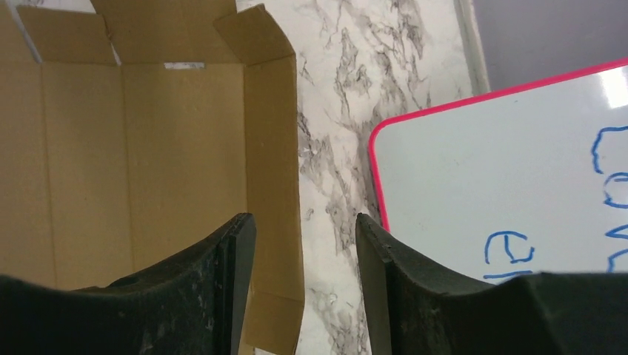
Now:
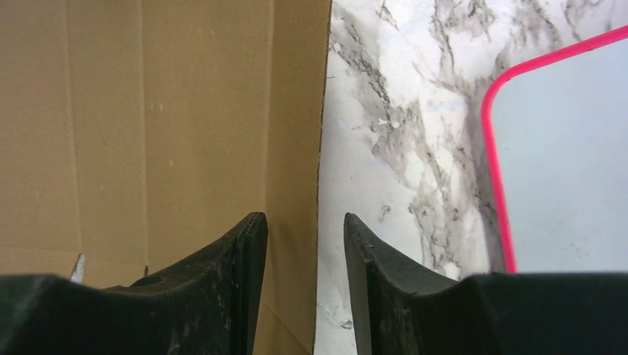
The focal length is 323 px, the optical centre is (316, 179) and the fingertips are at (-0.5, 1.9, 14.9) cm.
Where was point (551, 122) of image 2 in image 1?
[407, 153]
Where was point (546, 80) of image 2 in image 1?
[408, 128]
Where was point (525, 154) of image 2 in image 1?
[395, 172]
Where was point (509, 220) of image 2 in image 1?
[387, 215]
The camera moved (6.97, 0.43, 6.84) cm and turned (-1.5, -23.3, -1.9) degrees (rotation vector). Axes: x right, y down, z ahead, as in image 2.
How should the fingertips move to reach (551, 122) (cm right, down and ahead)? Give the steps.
Match in image 1: (407, 153)
Lens distortion: small, but the shift is too small to rely on once the turn is undone
Estimated depth ≈ 17.0 cm
Right of the camera ≈ 12.6 cm
Down from the camera ≈ -3.1 cm
From the fingertips = (right, down, depth) - fingertips = (12.6, -3.1, 17.0) - (-0.5, 1.9, 14.9) = (13.1, -5.0, 2.1) cm
Is that point where the fingertips would close? no
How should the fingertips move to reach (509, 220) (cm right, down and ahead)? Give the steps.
Match in image 1: (387, 215)
Lens distortion: small
Corrected for the turn = (387, 215) rotated by (1.5, 23.3, 1.9) degrees = (546, 218)
Shift in x = 546 - 509 = 37 px
Pixels from centre = 546 - 316 = 230 px
Depth = (focal length × move right - pixels from centre × move ahead) / shift = (323 × 6.97 - 230 × 6.84) / 37 = (2251.31 - 1573.2) / 37 = 678.11 / 37 = 18.3 cm
Right of the camera = (x - centre x) × depth / focal length = (509 - 316) × 18.3 / 323 = 10.9 cm
Down from the camera = (y - centre y) × depth / focal length = (220 - 179) × 18.3 / 323 = 2.3 cm
From the fingertips = (right, down, depth) - fingertips = (10.9, 2.3, 18.3) - (-0.5, 1.9, 14.9) = (11.4, 0.4, 3.4) cm
Is that point where the fingertips would close? no
